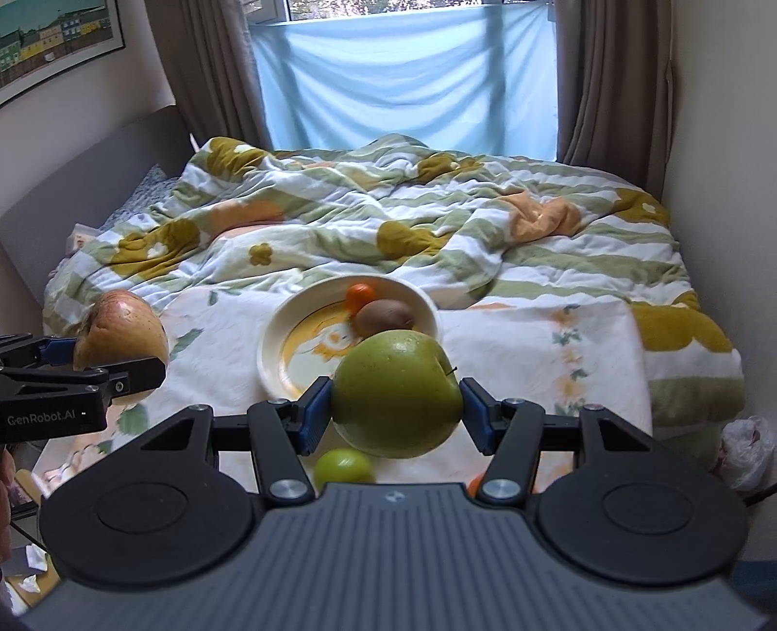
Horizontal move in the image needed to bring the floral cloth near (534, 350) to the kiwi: left.
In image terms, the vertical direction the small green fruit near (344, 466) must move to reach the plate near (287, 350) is up.
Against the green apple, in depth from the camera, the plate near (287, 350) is farther.
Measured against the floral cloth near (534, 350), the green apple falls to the left in the image.
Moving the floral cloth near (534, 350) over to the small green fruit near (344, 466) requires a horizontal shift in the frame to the left.
